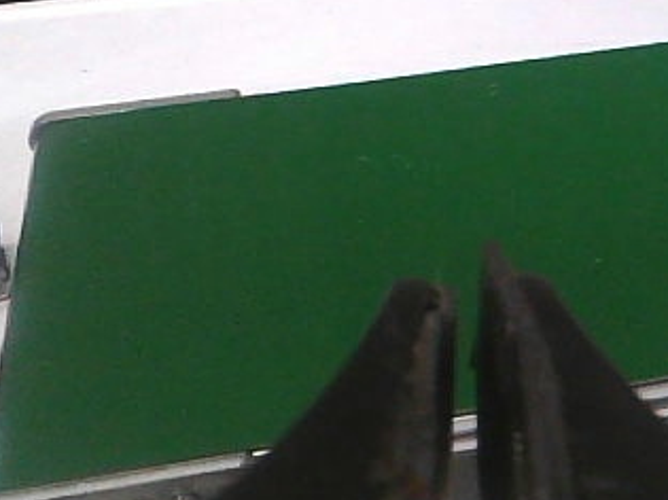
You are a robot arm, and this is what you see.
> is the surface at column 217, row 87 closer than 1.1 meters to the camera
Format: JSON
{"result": true}
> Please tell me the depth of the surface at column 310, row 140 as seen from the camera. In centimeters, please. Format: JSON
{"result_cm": 39.5}
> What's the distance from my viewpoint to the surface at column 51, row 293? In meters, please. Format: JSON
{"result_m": 0.366}
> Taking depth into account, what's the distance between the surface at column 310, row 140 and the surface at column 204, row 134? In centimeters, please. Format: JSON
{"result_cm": 4.1}
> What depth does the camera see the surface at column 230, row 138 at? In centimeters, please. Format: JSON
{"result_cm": 40.0}
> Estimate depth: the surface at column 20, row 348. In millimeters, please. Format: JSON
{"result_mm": 354}
